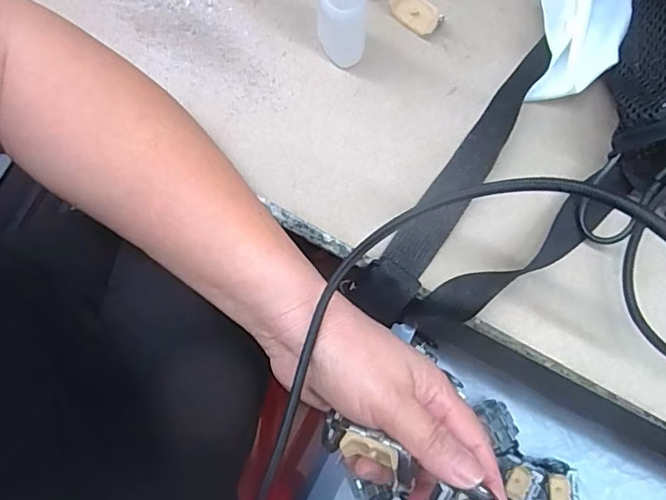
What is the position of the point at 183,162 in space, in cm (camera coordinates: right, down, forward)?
(-7.6, -4.5, 25.7)

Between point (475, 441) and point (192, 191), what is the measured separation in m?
0.19

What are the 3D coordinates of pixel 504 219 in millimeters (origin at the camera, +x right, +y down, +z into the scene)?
(98, -18, 293)

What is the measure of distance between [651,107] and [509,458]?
0.38 metres

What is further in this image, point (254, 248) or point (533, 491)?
point (533, 491)

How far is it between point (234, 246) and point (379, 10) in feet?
0.57

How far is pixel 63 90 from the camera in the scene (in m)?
0.24

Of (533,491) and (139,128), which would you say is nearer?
(139,128)

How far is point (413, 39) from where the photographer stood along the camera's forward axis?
0.31 metres

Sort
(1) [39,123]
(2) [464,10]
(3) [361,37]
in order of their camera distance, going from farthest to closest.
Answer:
1. (2) [464,10]
2. (3) [361,37]
3. (1) [39,123]

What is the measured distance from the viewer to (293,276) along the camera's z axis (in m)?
0.26

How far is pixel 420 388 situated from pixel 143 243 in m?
0.16

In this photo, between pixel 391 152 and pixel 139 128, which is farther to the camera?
pixel 391 152

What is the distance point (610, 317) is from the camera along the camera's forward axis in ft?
0.94

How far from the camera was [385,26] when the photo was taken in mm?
310

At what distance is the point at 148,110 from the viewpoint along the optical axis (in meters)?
0.26

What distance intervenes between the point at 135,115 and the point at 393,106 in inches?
5.77

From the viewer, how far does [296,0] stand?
0.31 metres

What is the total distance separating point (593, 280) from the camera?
0.29 m

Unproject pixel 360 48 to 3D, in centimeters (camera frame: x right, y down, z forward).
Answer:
(1.6, -11.8, 29.3)

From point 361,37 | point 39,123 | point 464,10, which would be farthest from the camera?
point 464,10

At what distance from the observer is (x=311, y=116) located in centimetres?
30.1

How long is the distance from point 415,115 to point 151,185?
0.16 m
